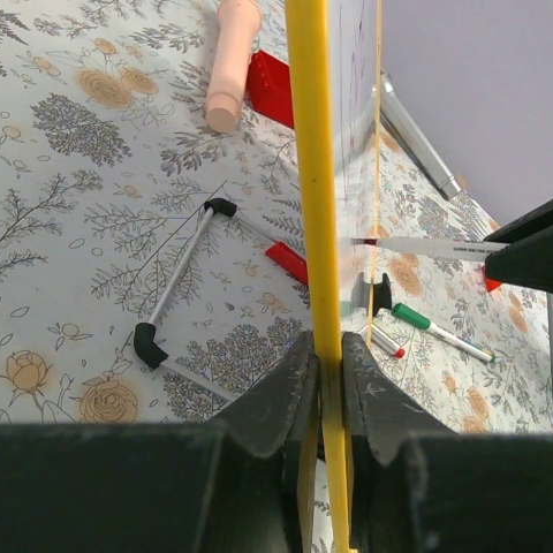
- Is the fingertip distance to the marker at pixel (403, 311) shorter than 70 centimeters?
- Yes
